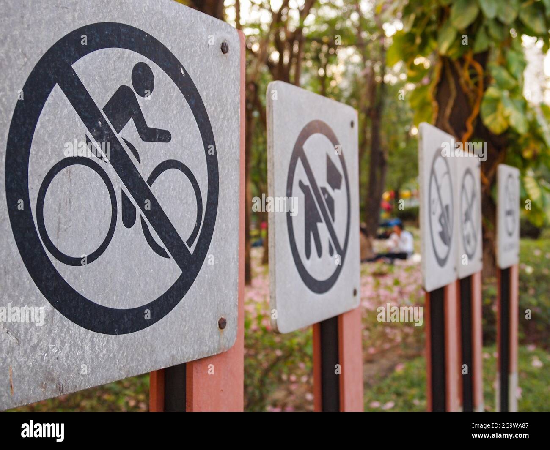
Of the scratched metal plate at column 317, row 208 and the metal sign plate at column 436, row 208, the more remote from the camera is the metal sign plate.
The estimated length of the scratched metal plate at column 317, row 208 is 0.45 m.
The true length of the metal sign plate at column 436, row 208, not its pixel size, is 0.45 m.
